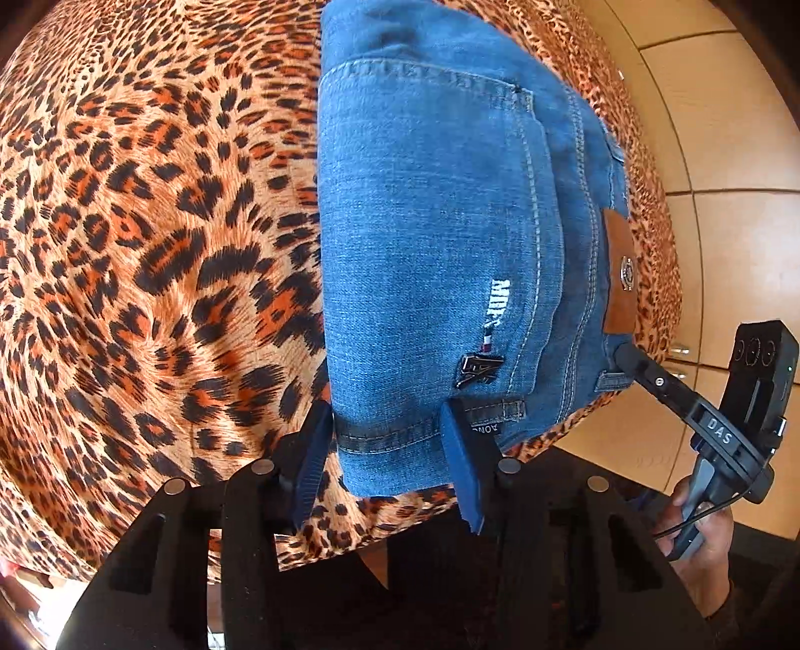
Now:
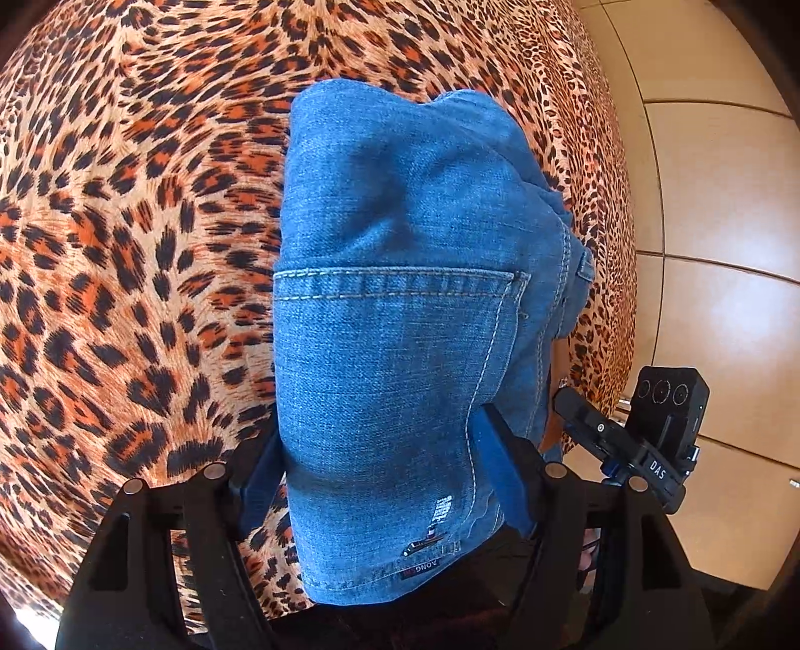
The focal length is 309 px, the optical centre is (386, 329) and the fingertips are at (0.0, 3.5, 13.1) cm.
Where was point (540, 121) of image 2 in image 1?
[525, 45]
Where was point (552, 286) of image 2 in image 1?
[567, 122]
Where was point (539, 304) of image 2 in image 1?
[559, 131]
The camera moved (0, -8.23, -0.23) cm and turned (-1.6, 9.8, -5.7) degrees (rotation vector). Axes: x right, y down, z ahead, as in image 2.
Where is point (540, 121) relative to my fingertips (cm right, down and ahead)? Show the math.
Same point in image 1: (525, 45)
Lens distortion: too large to triangulate
Depth by eye: about 17.4 cm
Right of the camera: about 11.7 cm
Down from the camera: about -15.8 cm
Offset = (right, down, depth) - fingertips = (11.7, -15.8, 17.4) - (0.0, 3.5, 13.1) = (11.7, -19.3, 4.3) cm
Between the fingers? no
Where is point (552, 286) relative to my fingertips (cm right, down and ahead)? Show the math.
Same point in image 1: (567, 122)
Lens distortion: too large to triangulate
Depth by eye: about 11.9 cm
Right of the camera: about 7.2 cm
Down from the camera: about -1.9 cm
Offset = (right, down, depth) - fingertips = (7.2, -1.9, 11.9) - (0.0, 3.5, 13.1) = (7.2, -5.4, -1.2) cm
Between the fingers? no
